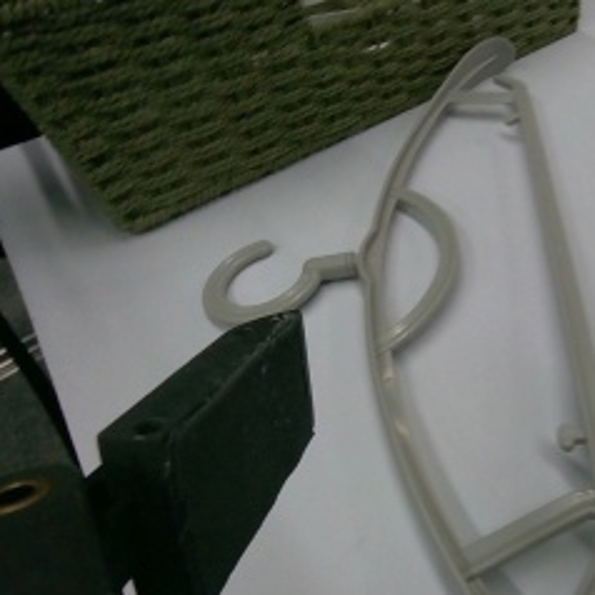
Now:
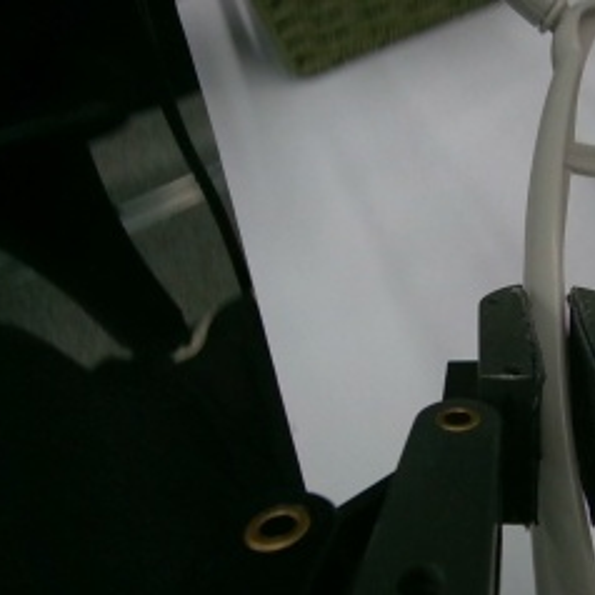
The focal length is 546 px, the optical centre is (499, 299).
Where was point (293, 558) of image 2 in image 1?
on the gripper
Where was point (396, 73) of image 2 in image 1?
[242, 219]
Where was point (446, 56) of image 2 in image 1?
[294, 198]
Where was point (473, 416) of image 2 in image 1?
on the gripper
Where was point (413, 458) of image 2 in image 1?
on the gripper
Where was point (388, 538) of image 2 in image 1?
on the gripper
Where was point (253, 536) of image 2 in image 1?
on the gripper
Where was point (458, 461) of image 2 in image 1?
on the gripper
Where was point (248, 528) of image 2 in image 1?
on the gripper
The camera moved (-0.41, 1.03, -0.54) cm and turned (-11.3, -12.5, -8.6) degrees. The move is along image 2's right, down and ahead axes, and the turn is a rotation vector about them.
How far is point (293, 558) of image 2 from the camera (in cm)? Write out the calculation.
Match in image 1: it moves with the camera, so can't triangulate
Depth ≈ 5.2 cm
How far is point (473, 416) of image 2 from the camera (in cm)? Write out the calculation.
Match in image 1: it moves with the camera, so can't triangulate
Depth ≈ 7.0 cm
